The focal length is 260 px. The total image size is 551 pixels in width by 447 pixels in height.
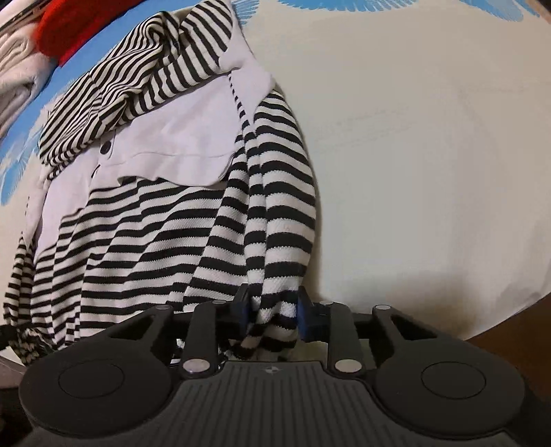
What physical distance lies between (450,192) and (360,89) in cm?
12.2

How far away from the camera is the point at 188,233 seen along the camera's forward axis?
19.2cm

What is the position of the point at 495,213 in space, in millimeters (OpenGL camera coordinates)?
(168, 13, -145)

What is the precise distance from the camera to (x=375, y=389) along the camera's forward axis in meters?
0.048

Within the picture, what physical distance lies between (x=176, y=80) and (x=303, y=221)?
0.230m

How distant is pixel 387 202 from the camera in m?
0.172

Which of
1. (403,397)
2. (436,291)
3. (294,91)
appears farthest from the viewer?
(294,91)

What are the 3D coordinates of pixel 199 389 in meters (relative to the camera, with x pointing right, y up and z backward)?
(-0.017, -0.035, -0.048)

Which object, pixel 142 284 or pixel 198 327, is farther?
pixel 142 284

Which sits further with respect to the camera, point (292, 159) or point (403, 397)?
point (292, 159)

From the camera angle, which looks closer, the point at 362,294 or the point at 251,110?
the point at 362,294

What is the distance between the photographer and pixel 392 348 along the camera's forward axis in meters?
0.062

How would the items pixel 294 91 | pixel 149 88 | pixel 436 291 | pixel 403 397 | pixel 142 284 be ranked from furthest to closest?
pixel 149 88 → pixel 294 91 → pixel 142 284 → pixel 436 291 → pixel 403 397

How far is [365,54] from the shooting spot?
21.4 centimetres

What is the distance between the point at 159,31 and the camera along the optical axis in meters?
0.235

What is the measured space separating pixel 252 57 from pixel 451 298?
0.299 meters

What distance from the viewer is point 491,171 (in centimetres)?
15.3

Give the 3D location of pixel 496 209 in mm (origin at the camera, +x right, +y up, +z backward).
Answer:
(170, 16, -145)

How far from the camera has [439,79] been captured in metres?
0.186

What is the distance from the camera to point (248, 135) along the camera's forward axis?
19.5cm

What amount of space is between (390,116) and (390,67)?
6.9 cm

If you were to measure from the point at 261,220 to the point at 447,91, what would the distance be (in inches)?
8.42

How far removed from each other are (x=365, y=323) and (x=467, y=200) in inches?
5.61
